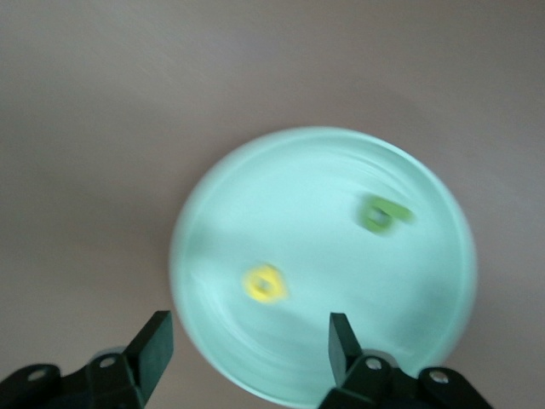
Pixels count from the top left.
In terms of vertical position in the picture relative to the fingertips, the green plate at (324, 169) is further up.
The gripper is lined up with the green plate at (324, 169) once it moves 4.5cm right and 7.7cm up.
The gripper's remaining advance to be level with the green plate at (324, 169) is 7.1cm.
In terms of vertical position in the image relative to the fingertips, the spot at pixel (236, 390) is further down.
